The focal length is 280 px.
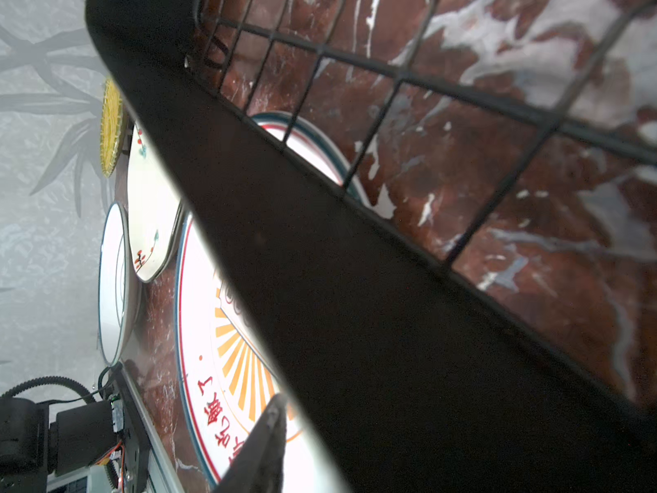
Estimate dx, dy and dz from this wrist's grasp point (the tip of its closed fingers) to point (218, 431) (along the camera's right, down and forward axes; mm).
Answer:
(-62, 47, 63)

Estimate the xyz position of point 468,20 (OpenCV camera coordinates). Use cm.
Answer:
(4.2, -6.3, 8.4)

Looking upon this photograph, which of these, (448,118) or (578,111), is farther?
(448,118)

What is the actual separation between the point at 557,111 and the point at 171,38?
0.684 feet

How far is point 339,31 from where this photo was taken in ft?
0.400

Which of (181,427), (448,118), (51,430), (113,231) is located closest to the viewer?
(448,118)

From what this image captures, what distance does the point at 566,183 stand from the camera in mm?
66

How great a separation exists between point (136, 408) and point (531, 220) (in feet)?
1.398

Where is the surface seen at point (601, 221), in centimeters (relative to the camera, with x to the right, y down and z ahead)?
(6.1, -0.5, 6.2)

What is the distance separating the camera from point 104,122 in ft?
1.575

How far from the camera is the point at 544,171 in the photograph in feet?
0.227

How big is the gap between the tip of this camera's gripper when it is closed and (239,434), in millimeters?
85

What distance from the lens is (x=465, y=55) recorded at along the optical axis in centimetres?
8.4

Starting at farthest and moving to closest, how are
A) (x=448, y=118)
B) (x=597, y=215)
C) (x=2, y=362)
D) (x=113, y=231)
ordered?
(x=2, y=362), (x=113, y=231), (x=448, y=118), (x=597, y=215)

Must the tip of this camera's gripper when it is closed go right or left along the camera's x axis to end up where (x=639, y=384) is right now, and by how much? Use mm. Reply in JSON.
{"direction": "right", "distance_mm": 64}

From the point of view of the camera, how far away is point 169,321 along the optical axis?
0.265 meters

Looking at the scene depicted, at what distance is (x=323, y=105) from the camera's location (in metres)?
0.126

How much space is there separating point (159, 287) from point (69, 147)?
17.64 inches

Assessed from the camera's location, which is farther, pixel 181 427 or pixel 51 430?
pixel 51 430

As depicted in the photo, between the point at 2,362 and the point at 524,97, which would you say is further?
the point at 2,362

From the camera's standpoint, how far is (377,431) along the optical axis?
30 mm

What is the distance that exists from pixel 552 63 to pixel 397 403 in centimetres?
8.5

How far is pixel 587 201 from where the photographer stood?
6.3cm

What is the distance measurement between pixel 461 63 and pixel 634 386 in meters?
0.086

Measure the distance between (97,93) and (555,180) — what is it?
29.40 inches

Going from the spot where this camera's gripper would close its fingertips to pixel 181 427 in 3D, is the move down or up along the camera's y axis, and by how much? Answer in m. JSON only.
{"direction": "down", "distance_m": 0.090}

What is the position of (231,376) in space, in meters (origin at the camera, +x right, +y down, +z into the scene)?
(-0.056, 0.071, 0.161)
